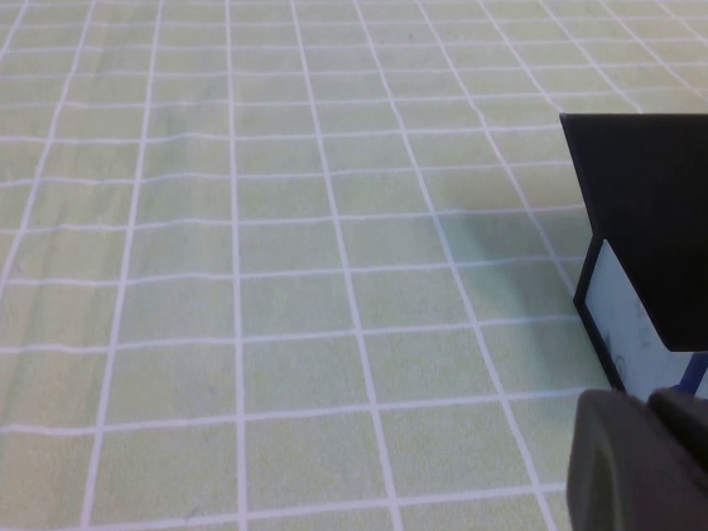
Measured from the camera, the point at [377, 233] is 37.9cm away.
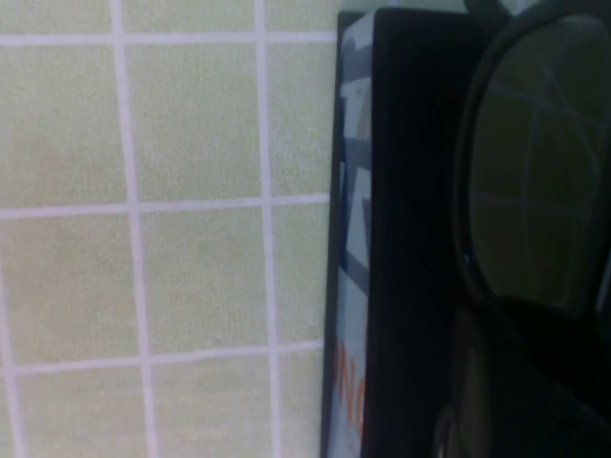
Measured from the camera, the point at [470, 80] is 14.9cm away.
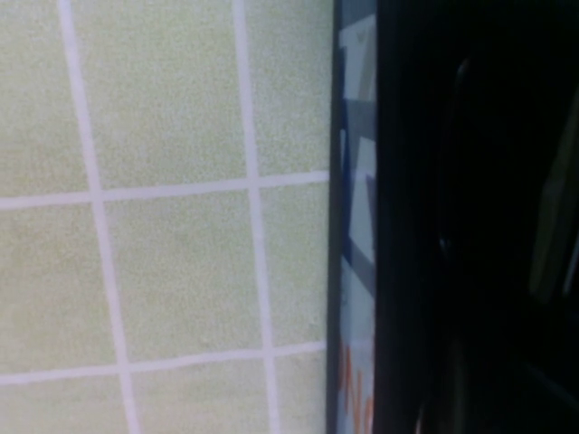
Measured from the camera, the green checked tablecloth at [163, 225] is 14.0cm away.
